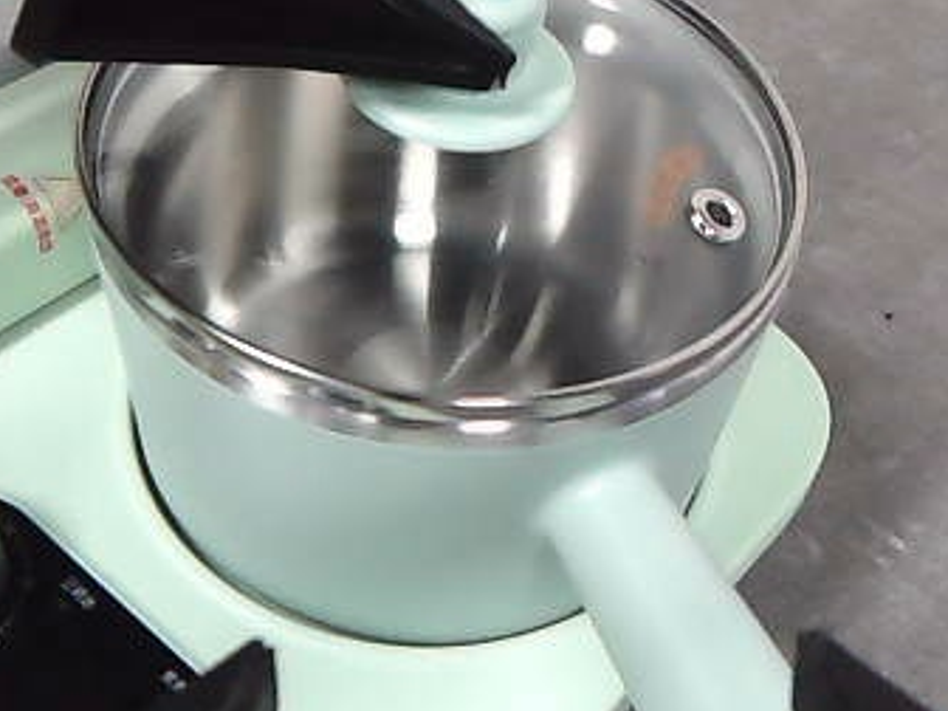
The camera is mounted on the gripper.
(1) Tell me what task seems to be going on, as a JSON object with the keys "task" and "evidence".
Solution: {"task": "handling the lid of a pot, either placing it or lifting it off", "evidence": "a black gripper part is at the knob of the glass lid, which is on the pot"}
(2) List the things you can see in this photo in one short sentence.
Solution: A mint-green pot with a glass lid, a mint-green appliance base with a black panel, black gripper parts and a grey surface are in view.
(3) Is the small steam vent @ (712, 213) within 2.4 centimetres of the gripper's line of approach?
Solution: no
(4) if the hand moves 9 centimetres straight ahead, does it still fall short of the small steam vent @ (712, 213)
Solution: yes
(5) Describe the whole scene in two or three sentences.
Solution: A mint-green pot with a shiny metal interior and a clear, metal-rimmed lid sits in a matching mint-green appliance base. Black gripper parts reach in from the edges of the view, one of them over the lid's knob. A grey surface is visible on the right, and part of a black panel with small white markings shows at the lower left.
